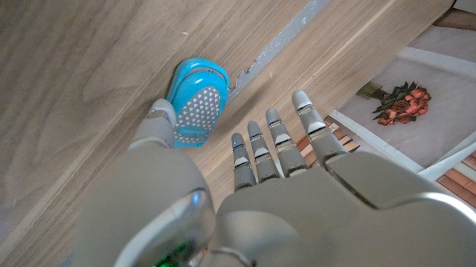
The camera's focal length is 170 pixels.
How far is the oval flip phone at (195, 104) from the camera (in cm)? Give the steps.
Actual span ≈ 5.1 cm
Edge pixels: (167, 95), (221, 113)
Apparent span = √((221 - 167)² + (113 - 95)²) = 57 px
Distance = focal length × actual span / apparent span = 170 × 5.1 / 57 = 15.2 cm
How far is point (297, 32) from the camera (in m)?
0.189
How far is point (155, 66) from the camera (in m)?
0.137
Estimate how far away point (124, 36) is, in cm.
11.5
